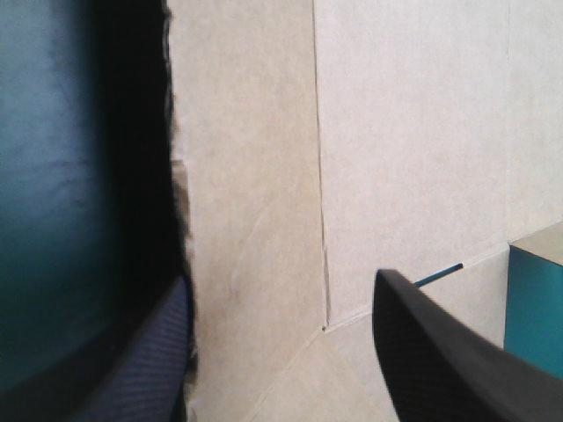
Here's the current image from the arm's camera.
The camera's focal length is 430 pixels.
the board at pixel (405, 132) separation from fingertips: 6 in.
